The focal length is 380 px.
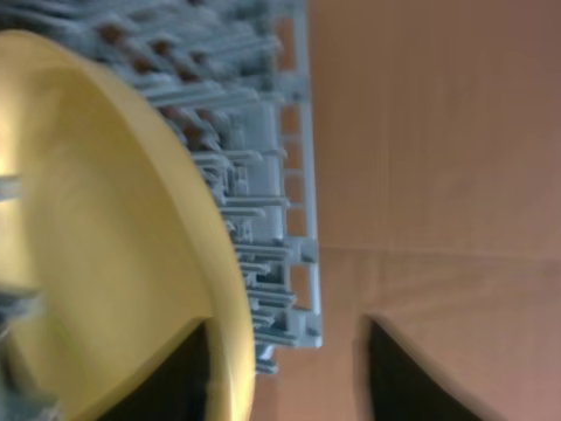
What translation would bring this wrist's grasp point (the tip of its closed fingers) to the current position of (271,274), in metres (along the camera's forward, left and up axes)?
(0.382, 0.011, -0.046)

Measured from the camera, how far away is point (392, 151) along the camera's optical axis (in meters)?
0.49

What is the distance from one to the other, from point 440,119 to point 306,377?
1.360 feet

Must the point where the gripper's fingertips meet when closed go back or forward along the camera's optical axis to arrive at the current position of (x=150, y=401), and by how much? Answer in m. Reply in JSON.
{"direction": "back", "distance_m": 0.038}

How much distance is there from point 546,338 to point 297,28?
1.516ft

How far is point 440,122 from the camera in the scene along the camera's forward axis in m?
0.47

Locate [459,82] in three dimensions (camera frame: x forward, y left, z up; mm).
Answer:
(454, -217, 154)

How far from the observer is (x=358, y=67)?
498 mm

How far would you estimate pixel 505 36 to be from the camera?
432 millimetres

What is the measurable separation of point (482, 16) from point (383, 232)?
0.28m

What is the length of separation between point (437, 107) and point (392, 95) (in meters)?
0.06

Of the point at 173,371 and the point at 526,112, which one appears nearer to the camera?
the point at 173,371

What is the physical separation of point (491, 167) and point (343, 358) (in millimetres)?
327

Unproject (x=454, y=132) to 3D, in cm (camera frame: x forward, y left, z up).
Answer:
(46.2, -21.3, 9.5)

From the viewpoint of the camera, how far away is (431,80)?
1.528ft

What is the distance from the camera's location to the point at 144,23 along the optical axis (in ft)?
1.01

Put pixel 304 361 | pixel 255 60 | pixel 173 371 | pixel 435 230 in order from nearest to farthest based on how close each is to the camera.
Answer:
1. pixel 173 371
2. pixel 255 60
3. pixel 435 230
4. pixel 304 361

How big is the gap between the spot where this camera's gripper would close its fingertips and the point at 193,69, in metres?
0.33

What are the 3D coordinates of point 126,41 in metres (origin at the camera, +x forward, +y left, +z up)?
(0.301, 0.123, 0.135)

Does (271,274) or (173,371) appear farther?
(271,274)

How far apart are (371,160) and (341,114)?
7.5 centimetres

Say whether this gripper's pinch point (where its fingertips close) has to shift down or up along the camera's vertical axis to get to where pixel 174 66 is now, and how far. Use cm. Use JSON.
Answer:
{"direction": "up", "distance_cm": 16.8}

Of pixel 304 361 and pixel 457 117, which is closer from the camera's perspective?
pixel 457 117

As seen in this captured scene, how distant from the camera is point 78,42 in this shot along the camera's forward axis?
26.0 cm

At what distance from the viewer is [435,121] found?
1.540ft

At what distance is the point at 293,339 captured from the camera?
18.97 inches

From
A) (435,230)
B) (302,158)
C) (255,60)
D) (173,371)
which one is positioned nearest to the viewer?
(173,371)
